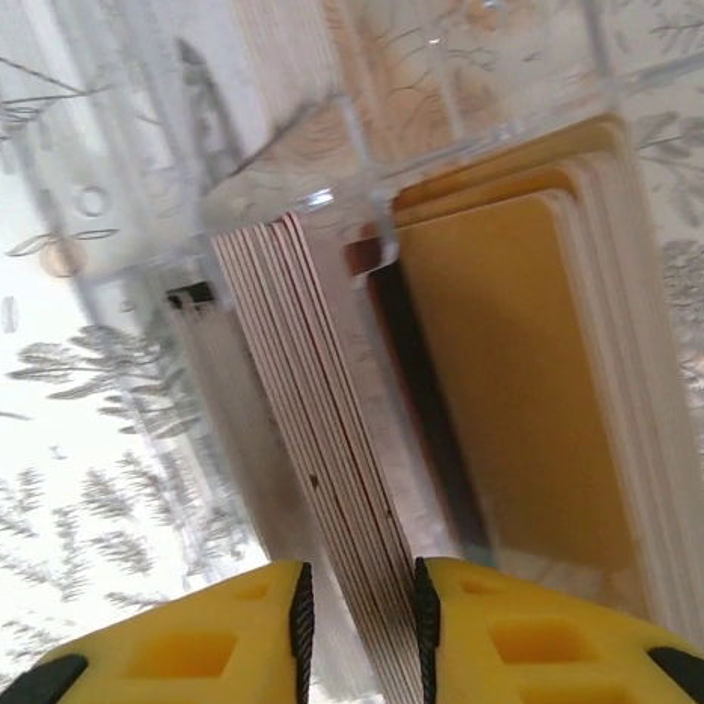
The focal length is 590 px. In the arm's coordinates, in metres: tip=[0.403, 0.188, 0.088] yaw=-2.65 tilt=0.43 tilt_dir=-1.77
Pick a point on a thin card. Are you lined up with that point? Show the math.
Thin card: at (323, 437)
Spot straight below the gripper: (363, 585)
Offset right in the image ≈ -0.006 m
Offset up in the image ≈ 0.023 m
Image right, in the arm's axes = (cos(yaw), sin(yaw)) = (cos(-2.65), sin(-2.65)) = (-0.882, -0.472)
Image up, in the arm's axes = (-sin(yaw), cos(yaw)) = (0.472, -0.882)
Move = offset right × image right + offset up × image up = -0.006 × (-0.882, -0.472) + 0.023 × (0.472, -0.882) = (0.016, -0.017) m
Target = tip + move = (0.403, 0.188) + (0.016, -0.017) = (0.419, 0.171) m
Length of the move = √(0.016² + (-0.017)²) = 0.023 m
Lined up (within 0.02 m)? 0.023 ≥ 0.02, so no
